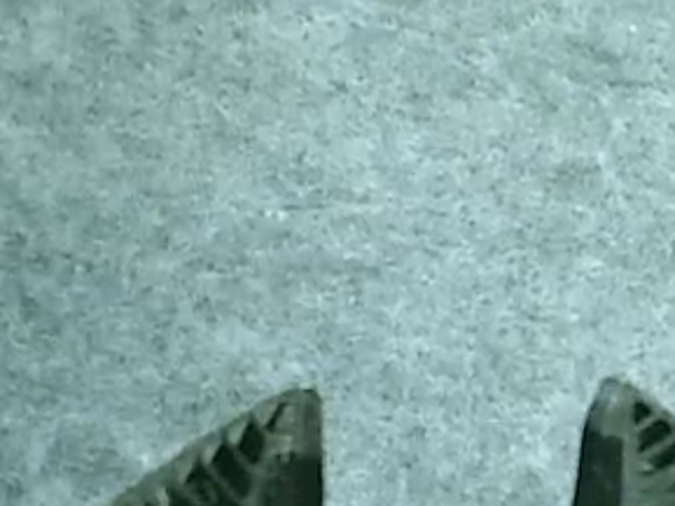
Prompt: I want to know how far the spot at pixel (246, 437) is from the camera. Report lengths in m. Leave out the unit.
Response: 0.123

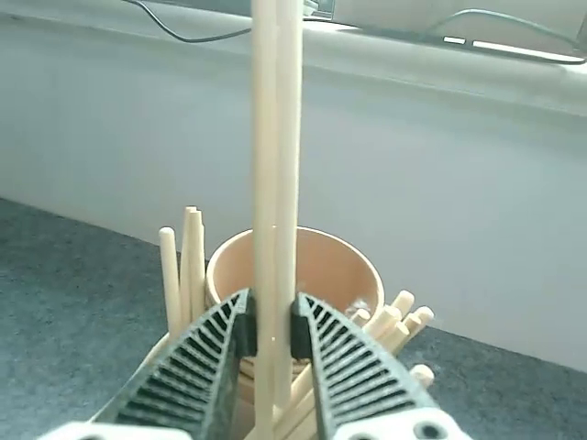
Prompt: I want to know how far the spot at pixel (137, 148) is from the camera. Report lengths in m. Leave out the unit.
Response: 0.577

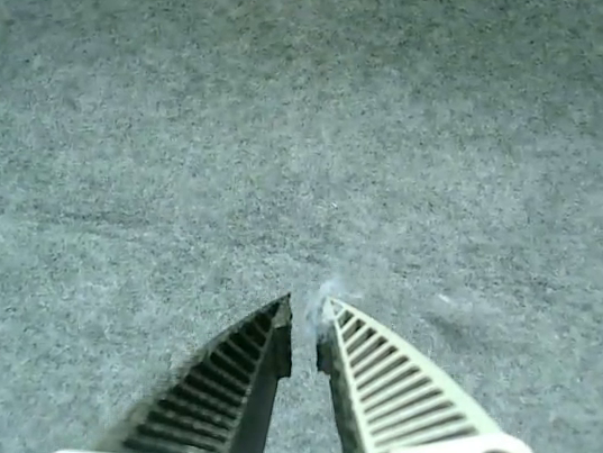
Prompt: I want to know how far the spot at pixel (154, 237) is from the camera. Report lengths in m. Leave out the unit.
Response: 0.217

